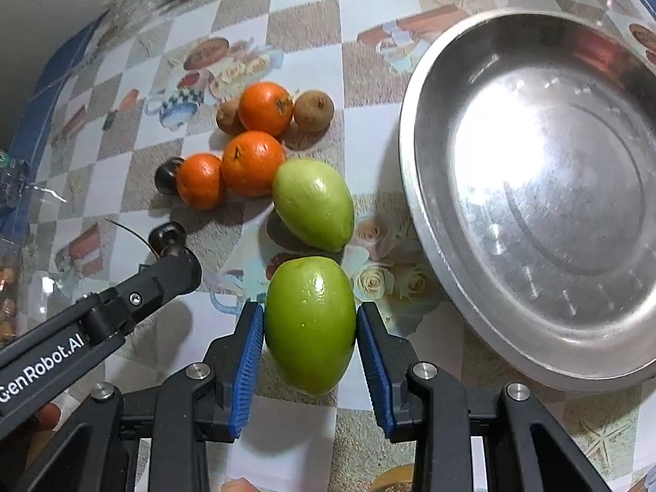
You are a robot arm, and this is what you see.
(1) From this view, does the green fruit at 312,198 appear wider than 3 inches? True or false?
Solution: false
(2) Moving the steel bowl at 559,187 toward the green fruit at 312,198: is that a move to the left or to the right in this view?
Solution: left
